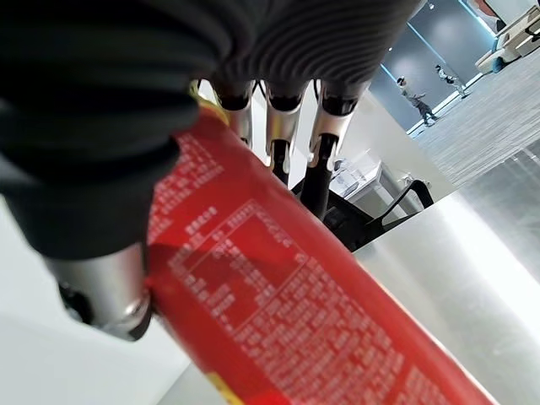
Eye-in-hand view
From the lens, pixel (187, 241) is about 8.6 cm away.
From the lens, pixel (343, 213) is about 91.7 cm away.
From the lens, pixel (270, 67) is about 7.9 cm away.
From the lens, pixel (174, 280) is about 8.4 cm away.
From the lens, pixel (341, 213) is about 92.2 cm away.
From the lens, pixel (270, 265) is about 8.6 cm away.
